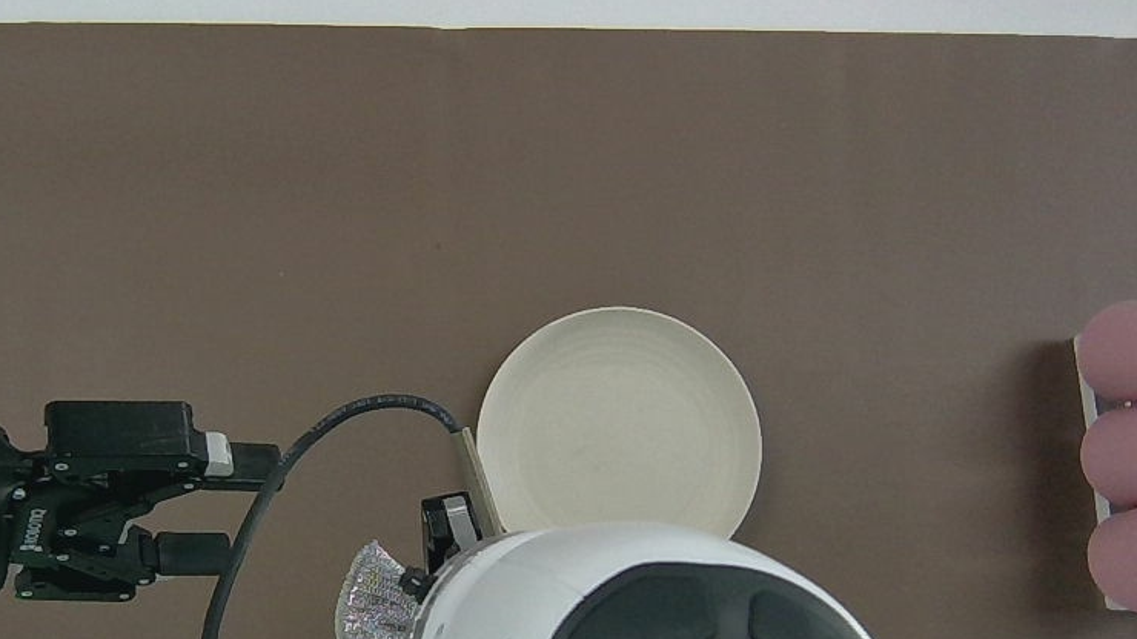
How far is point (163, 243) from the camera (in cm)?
88.2
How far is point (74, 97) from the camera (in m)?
0.89
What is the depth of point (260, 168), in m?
0.89
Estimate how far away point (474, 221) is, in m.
0.88
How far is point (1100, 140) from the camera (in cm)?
88.6
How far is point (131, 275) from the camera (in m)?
0.88
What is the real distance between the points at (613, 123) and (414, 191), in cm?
17.8
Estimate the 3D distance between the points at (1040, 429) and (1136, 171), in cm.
23.9
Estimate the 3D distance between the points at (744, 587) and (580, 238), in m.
0.72
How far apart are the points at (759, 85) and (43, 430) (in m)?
0.67
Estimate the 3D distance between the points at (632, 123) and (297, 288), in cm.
31.5
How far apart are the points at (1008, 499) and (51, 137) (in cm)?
84.5
